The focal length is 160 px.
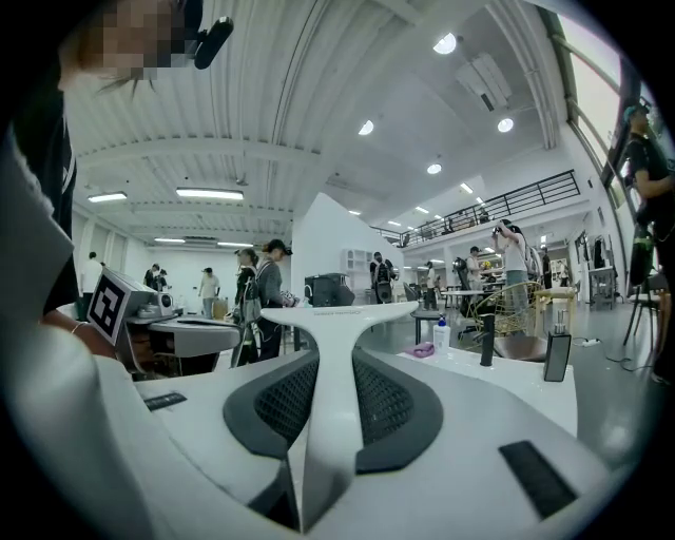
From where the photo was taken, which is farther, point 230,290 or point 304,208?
point 230,290

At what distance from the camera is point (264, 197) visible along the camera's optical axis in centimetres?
288.3

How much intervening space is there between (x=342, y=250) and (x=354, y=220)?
1.090 meters

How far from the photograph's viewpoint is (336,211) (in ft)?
13.762

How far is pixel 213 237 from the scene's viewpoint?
13.800 ft

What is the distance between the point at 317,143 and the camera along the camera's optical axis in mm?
1722

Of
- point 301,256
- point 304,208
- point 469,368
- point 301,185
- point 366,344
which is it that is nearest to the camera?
point 469,368

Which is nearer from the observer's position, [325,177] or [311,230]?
[325,177]

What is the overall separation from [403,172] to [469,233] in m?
3.445

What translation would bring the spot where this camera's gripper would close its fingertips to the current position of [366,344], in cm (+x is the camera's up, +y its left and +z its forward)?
(-96.7, -39.0, 188.9)

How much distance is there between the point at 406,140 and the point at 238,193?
512.1 cm

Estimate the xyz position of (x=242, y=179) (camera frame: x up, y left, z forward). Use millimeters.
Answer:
(1239, 1336, 1843)

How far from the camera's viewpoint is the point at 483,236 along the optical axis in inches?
157.07

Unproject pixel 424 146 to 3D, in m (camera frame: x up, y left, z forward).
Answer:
(4.094, -2.885, 4.119)

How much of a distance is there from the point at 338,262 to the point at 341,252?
11.02 inches

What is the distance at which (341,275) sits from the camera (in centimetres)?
293.8

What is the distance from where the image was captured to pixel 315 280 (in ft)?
10.093

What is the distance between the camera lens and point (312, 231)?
3608mm

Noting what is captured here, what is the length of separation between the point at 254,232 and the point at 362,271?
11.466 ft

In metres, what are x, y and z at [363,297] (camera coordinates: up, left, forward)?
(-0.786, -0.678, 4.165)

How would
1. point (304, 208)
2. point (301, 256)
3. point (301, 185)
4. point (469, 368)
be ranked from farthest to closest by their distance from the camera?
point (301, 256)
point (304, 208)
point (301, 185)
point (469, 368)

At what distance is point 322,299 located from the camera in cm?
286.7

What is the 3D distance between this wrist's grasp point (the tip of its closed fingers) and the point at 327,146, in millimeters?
2132

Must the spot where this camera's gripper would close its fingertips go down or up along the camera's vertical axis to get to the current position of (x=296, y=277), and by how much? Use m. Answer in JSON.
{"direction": "down", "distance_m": 0.138}

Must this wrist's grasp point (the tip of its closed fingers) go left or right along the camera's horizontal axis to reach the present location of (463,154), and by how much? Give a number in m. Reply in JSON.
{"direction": "right", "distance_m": 4.460}

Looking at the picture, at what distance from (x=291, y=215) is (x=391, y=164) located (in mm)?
4408

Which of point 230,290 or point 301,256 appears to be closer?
point 301,256
